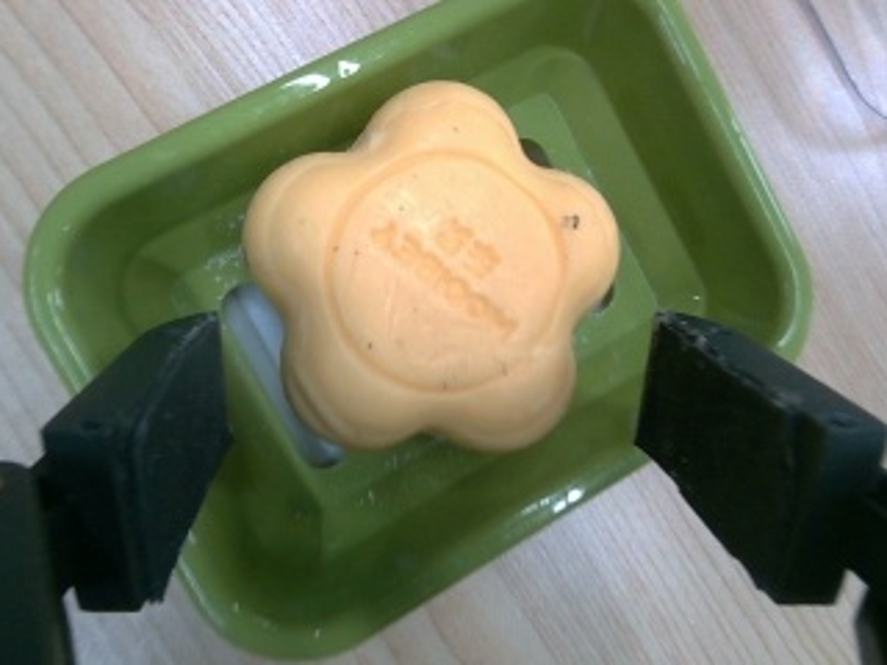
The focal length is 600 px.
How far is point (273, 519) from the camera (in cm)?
11.7
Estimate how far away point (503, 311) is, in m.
0.09
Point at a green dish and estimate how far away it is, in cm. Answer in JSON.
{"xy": [325, 547], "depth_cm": 11.7}
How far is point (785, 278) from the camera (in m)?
0.11
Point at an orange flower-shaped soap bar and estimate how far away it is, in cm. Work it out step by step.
Position in the image: (433, 247)
Edge pixels: (250, 266), (613, 266)
Span in the image = 613 − 250 = 363 px
Actual span ≈ 5.7 cm
Depth = focal length × actual span ÷ span in the image = 600 × 5.7 ÷ 363 = 9.4 cm
